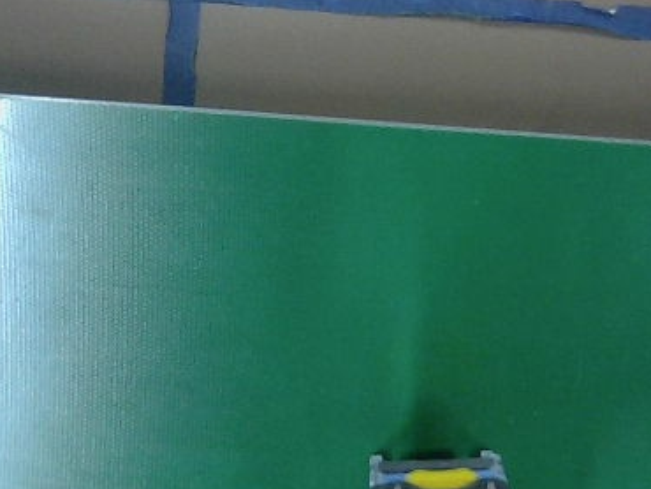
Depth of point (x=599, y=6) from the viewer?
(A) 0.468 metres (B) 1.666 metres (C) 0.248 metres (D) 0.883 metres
(C)
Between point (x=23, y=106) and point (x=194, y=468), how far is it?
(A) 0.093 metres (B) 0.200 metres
(A)
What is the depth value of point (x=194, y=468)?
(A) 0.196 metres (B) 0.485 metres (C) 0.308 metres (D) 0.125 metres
(A)
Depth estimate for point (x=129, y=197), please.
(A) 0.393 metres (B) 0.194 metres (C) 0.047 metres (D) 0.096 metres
(B)
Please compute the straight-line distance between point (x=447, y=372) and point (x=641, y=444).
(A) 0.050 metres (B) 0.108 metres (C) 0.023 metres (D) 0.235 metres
(A)
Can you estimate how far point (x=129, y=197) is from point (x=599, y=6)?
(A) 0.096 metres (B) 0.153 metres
(B)
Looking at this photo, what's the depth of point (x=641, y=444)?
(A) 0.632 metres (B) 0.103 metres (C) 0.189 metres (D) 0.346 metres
(C)
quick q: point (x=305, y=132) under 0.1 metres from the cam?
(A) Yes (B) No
(B)
